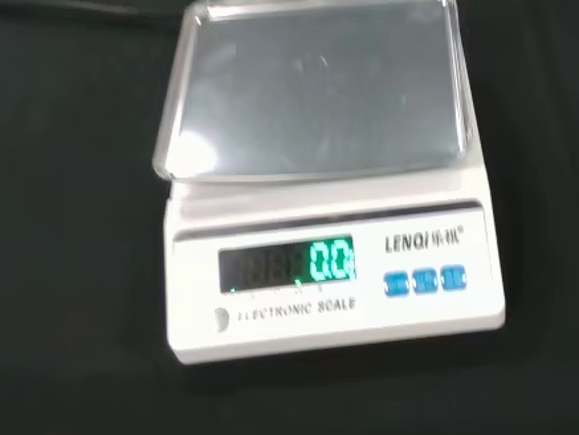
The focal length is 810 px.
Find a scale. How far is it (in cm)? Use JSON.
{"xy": [330, 215], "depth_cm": 46.5}
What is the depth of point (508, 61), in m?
0.606
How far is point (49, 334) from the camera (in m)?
0.479
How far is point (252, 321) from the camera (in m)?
0.452
